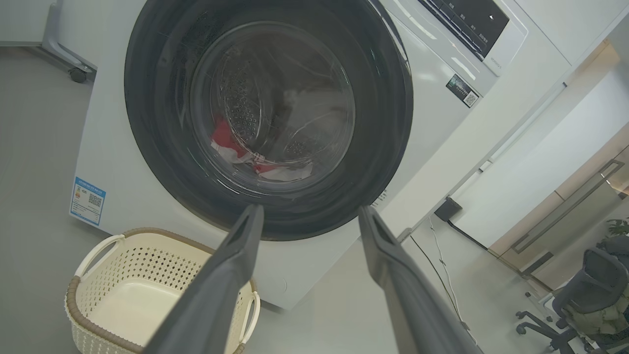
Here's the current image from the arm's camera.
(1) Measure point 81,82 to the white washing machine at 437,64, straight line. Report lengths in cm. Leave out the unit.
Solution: 139
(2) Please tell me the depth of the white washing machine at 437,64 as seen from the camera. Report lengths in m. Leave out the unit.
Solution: 0.40
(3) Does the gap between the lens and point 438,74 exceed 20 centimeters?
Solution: Yes.
